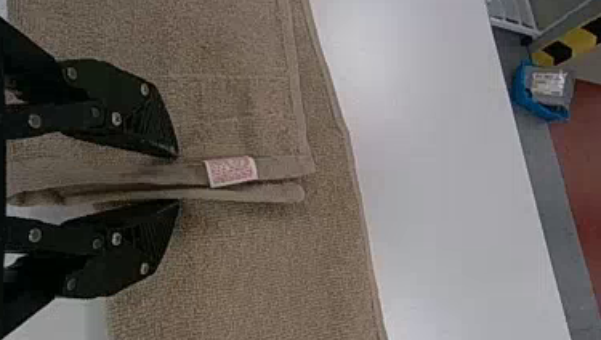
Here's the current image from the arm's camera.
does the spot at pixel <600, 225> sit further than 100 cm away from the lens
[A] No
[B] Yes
B
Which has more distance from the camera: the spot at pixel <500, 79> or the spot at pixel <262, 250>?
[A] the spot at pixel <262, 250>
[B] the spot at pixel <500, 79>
B
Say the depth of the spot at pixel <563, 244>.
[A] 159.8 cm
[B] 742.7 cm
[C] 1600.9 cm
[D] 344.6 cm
A
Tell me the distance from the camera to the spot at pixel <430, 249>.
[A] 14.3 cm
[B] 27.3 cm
B
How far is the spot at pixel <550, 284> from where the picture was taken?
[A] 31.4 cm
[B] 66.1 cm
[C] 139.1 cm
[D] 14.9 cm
A
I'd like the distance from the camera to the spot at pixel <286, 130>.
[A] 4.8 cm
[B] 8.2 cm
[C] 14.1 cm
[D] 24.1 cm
D
